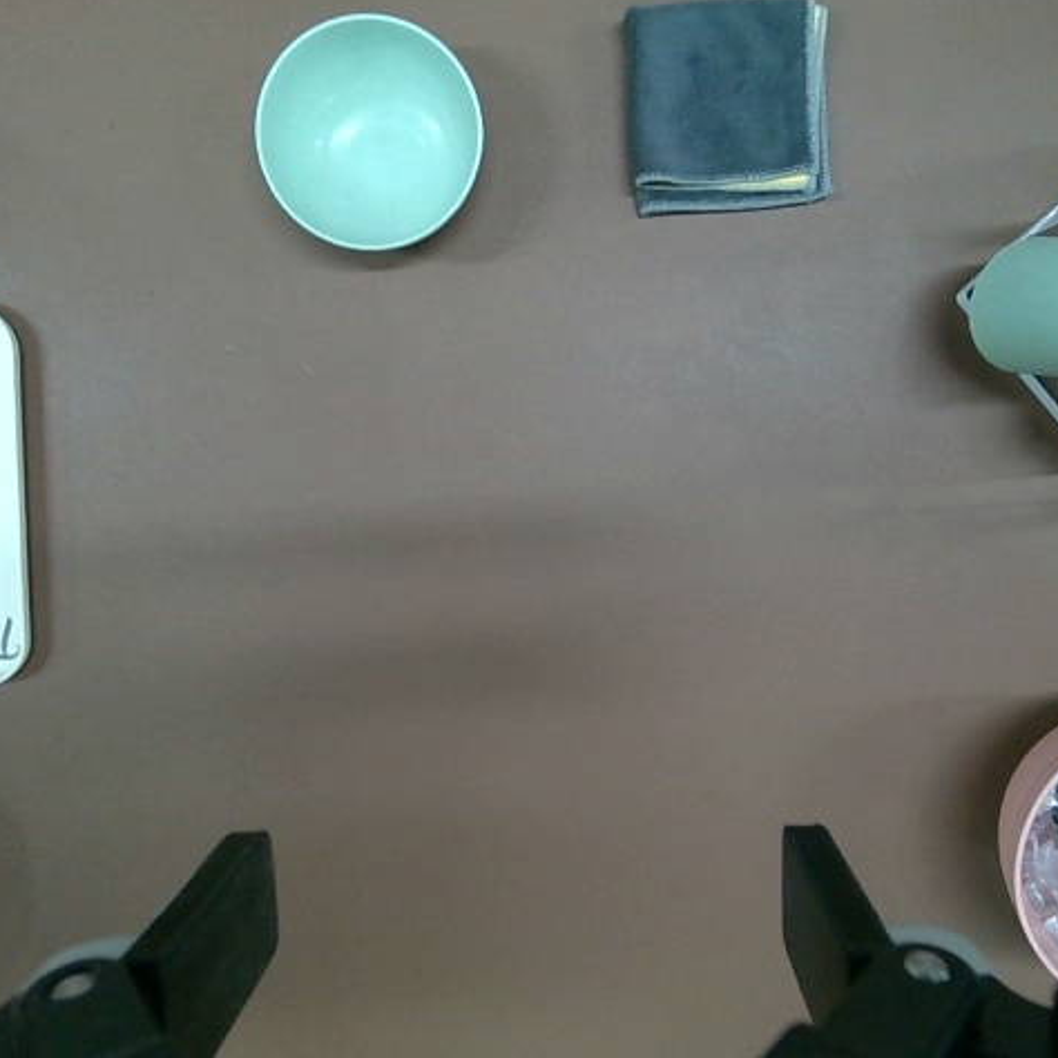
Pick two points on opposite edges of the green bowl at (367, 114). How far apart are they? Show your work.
True size ≈ 13.7 cm
Edges: (257, 131), (483, 131)
Size in the image = 483 − 257 = 226 px
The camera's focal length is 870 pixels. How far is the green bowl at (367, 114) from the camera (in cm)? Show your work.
Distance from the camera = focal length × true size ÷ size in the image = 870 × 13.7 ÷ 226 = 52.7 cm
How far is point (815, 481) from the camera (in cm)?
57.5
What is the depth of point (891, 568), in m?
0.581
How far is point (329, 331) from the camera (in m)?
0.575
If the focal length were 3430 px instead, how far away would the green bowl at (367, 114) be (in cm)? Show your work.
Distance from the camera = focal length × true size ÷ size in the image = 3430 × 13.7 ÷ 226 = 207.9 cm
